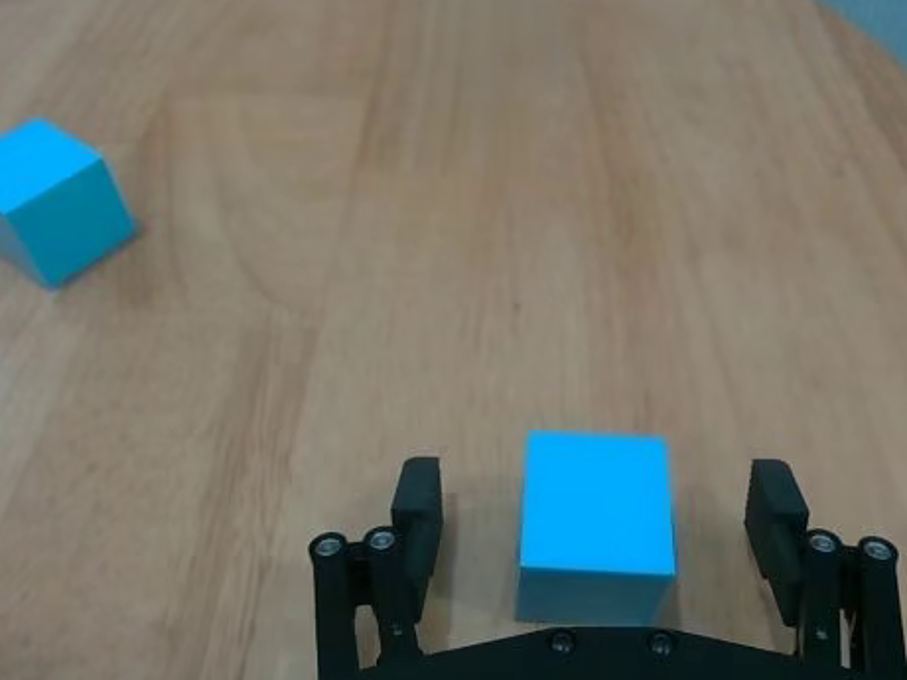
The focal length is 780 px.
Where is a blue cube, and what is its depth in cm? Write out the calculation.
Location: (38, 192)
Opposite edges: (3, 135), (86, 265)
Apparent size = √((86 − 3)² + (265 − 135)²) = 154 px
Actual size ≈ 4.2 cm
Depth = focal length × actual size ÷ apparent size = 780 × 4.2 ÷ 154 = 21.3 cm
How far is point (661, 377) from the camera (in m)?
0.214
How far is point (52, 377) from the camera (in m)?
0.203
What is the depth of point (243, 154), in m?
0.268
